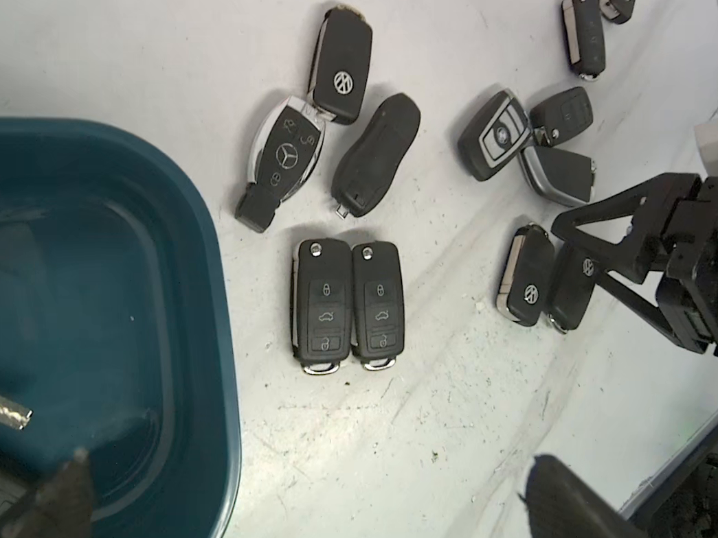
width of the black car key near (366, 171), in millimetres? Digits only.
30
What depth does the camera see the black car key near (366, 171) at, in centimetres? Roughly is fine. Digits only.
26
